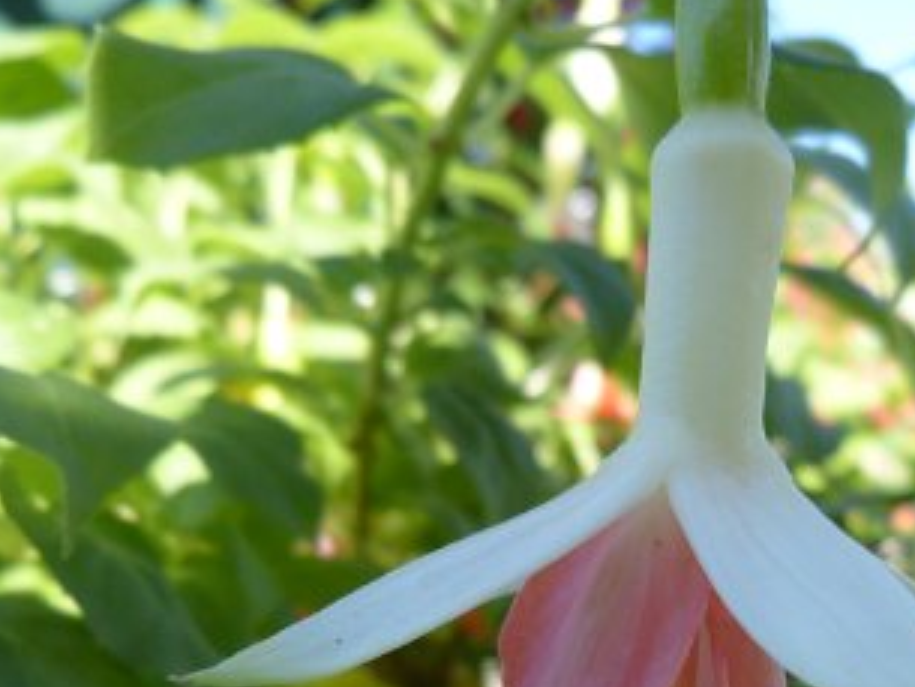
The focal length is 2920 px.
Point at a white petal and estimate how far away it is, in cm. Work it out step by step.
Position in the image: (442, 583)
Edge pixels: (190, 679), (664, 469)
Apparent size = √((664 - 190)² + (679 - 469)²) = 518 px
True size ≈ 3.1 cm
Depth = focal length · true size / apparent size = 2920 · 3.1 / 518 = 17.5 cm
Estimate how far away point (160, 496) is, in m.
0.272
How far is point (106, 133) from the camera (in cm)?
25.0
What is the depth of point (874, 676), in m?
0.162
